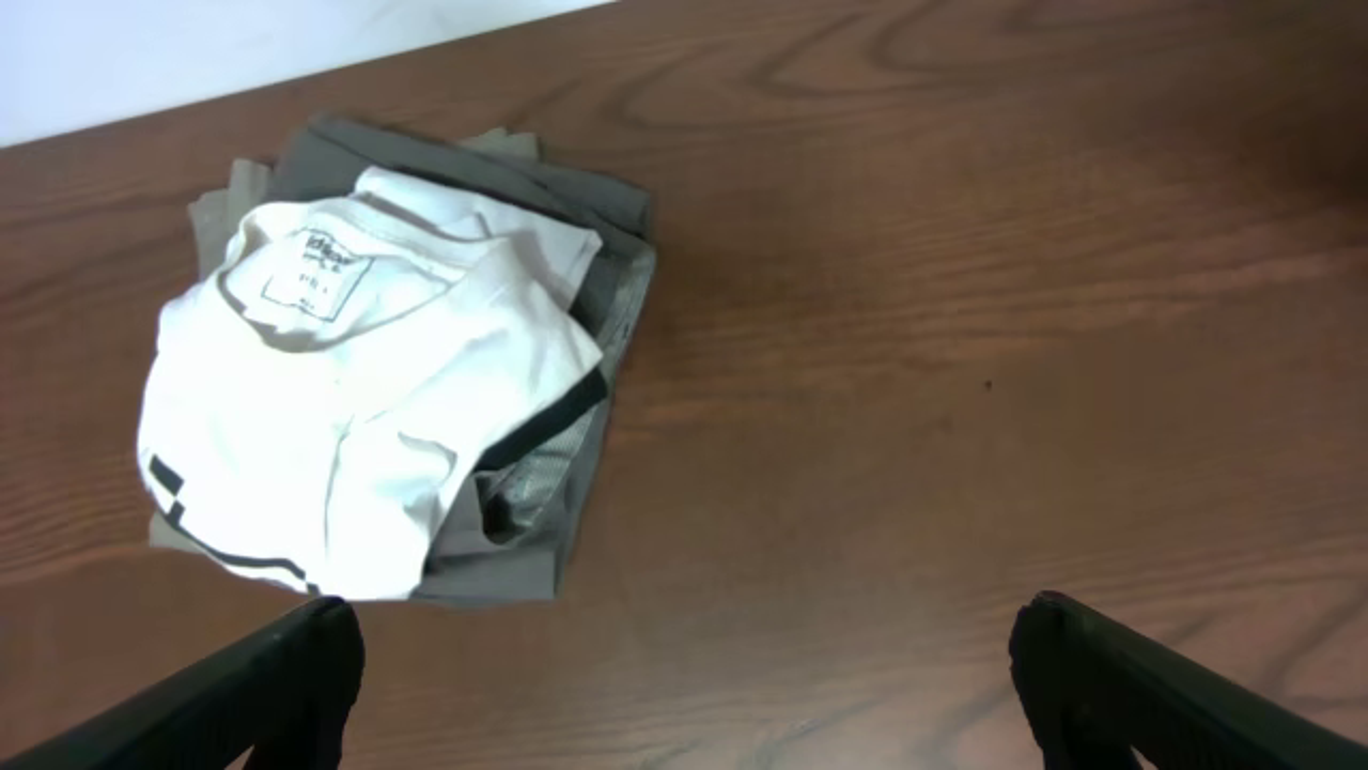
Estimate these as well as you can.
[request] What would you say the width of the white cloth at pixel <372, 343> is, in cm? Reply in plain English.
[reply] The white cloth at pixel <372, 343> measures 22.7cm across.
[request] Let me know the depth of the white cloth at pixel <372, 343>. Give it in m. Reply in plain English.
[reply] In this image, the depth of the white cloth at pixel <372, 343> is roughly 0.322m.
